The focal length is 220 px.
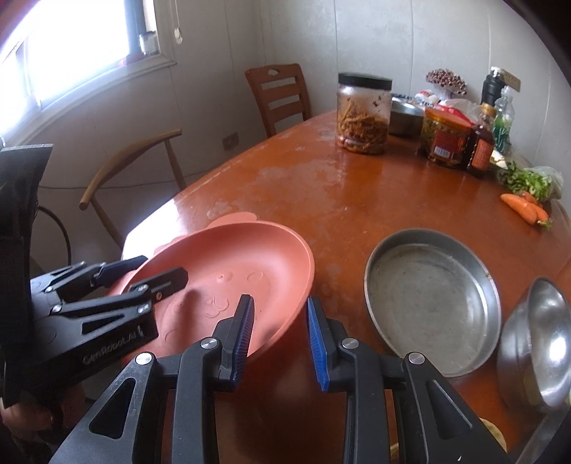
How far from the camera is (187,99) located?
79.1cm

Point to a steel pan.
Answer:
(432, 307)

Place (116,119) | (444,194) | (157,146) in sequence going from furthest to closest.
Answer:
(157,146)
(116,119)
(444,194)

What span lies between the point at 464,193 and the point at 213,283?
1.218ft

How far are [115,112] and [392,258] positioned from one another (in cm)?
96.1

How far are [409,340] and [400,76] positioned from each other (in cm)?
116.3

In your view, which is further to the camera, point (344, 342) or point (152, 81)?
point (152, 81)

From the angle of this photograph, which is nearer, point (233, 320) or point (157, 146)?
point (233, 320)

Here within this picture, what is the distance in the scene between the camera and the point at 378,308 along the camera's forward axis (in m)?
0.154

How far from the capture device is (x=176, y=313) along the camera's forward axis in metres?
0.151

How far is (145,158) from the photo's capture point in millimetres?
739

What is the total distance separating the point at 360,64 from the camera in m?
0.783

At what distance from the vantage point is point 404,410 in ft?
0.162

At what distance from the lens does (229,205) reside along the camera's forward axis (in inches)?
10.25

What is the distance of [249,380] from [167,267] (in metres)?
0.114

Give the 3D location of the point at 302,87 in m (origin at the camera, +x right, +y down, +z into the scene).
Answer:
(0.118, -0.892, 1.020)

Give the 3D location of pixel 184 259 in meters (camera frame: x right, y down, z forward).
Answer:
(-0.085, 0.013, 0.180)

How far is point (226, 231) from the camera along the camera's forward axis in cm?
19.0
